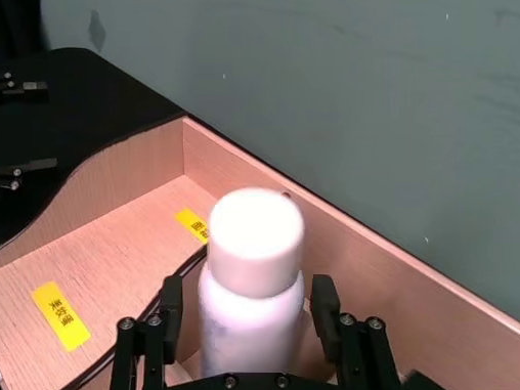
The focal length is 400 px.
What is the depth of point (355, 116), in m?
0.386
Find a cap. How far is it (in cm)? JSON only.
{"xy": [255, 222], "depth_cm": 14.3}
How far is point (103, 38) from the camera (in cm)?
71.3
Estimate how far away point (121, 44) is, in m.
0.675
